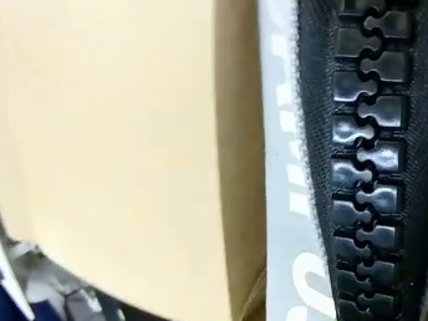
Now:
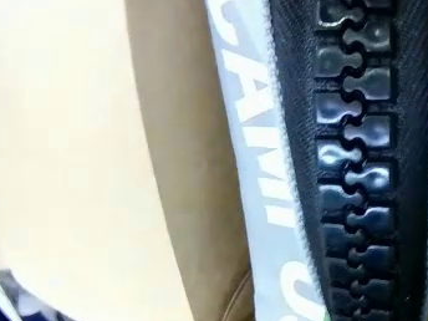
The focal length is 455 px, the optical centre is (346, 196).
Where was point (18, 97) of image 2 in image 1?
[84, 65]
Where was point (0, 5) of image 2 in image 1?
out of view
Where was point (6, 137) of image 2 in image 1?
[66, 103]
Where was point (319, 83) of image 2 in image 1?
moved
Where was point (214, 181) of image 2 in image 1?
[260, 155]
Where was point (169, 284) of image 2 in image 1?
[210, 247]
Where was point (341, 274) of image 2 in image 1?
on the gripper
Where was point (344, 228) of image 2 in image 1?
moved
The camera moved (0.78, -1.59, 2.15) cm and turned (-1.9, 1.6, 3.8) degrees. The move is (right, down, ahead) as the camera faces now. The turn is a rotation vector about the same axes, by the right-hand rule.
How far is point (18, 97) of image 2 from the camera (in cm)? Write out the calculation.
Same point in image 1: (84, 65)
Lens distortion: too large to triangulate
Depth by eye: about 15.0 cm
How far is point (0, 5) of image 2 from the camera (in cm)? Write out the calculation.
Same point in image 1: out of view, so can't triangulate
Depth by eye: about 12.9 cm
